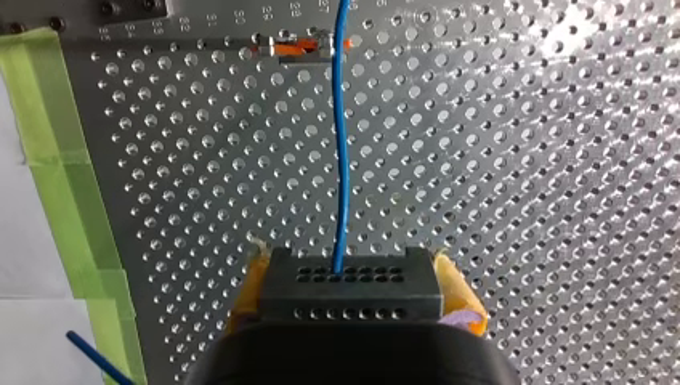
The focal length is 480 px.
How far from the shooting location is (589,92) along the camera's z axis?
34.9 cm

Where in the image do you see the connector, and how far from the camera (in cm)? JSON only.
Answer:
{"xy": [350, 292], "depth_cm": 10.5}

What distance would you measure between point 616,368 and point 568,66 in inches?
10.40

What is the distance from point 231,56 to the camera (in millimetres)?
351

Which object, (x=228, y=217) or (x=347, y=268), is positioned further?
(x=228, y=217)

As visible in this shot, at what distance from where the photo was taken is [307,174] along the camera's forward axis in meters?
0.38

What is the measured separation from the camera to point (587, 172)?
0.37 meters

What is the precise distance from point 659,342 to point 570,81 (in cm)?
24.3

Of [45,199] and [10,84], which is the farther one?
[45,199]

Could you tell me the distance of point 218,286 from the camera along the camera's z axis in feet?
1.35

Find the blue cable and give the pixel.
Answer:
(340, 161)

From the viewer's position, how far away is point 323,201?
38.5 cm

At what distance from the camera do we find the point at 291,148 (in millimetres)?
370

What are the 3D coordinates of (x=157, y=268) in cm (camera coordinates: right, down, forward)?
(-15.5, 5.3, 40.9)

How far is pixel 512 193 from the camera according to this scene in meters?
0.38

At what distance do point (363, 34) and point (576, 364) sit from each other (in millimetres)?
331

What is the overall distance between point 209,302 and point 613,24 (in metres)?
0.38

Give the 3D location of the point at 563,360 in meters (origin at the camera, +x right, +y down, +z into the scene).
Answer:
(0.193, 0.134, 0.422)

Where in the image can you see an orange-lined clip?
[297,48]

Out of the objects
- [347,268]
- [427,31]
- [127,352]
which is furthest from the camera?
[127,352]
